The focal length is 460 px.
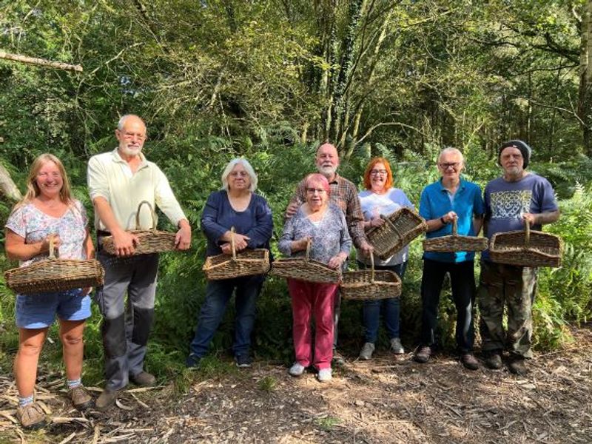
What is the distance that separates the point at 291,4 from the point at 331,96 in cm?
208

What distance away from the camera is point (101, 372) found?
12.6 feet

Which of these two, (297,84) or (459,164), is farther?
(297,84)

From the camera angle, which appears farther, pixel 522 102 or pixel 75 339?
pixel 522 102

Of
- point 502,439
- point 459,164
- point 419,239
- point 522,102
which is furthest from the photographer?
point 522,102

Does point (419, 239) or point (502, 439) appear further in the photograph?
point (419, 239)

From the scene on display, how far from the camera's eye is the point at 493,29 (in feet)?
39.3

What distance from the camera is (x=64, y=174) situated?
3205mm

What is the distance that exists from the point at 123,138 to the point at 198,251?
2602mm

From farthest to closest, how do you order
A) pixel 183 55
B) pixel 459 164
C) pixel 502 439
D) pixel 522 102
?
1. pixel 522 102
2. pixel 183 55
3. pixel 459 164
4. pixel 502 439

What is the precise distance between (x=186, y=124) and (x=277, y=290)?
188 inches

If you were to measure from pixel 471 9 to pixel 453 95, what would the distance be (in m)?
1.79

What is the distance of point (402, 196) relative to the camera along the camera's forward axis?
4.39m

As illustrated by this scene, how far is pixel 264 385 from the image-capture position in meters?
3.68

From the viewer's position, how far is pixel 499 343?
413cm

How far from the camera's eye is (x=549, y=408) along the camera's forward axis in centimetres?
348

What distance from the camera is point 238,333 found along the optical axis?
4082mm

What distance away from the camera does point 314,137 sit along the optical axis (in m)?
10.4

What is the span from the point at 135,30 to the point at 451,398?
27.5ft

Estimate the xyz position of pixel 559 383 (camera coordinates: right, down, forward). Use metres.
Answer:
(2.21, 1.35, 3.84)

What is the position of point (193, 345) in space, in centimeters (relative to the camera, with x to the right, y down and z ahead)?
(-89, 107, 398)

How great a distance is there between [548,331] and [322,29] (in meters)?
7.55

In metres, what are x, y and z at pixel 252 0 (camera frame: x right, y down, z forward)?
(-0.82, -4.20, 8.70)
